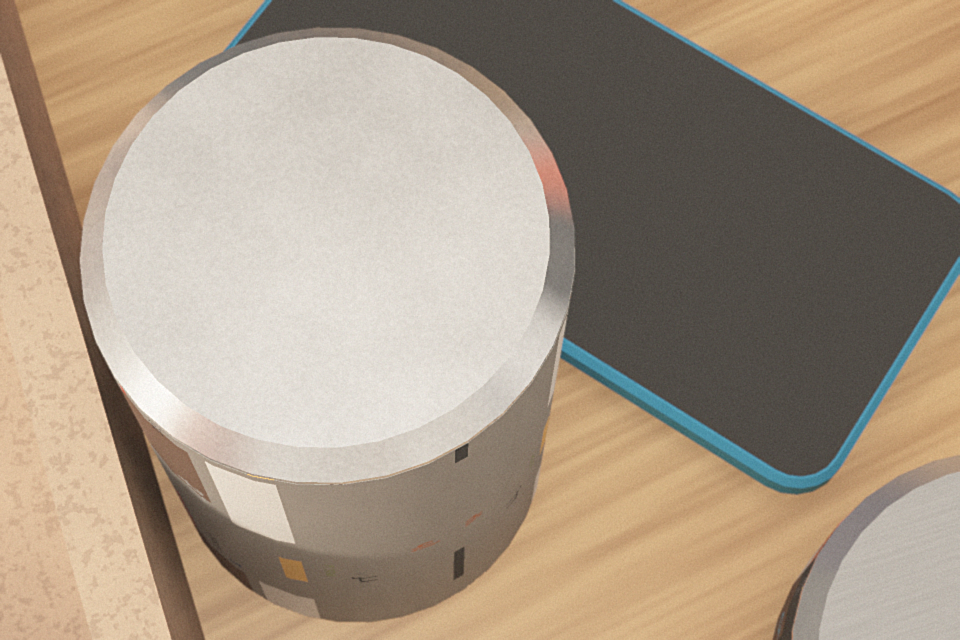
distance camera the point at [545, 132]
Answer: 38.6 centimetres
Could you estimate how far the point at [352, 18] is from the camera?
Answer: 39.5 centimetres
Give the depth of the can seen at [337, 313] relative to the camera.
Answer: 26.1 centimetres
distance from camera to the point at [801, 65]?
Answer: 40.2 centimetres
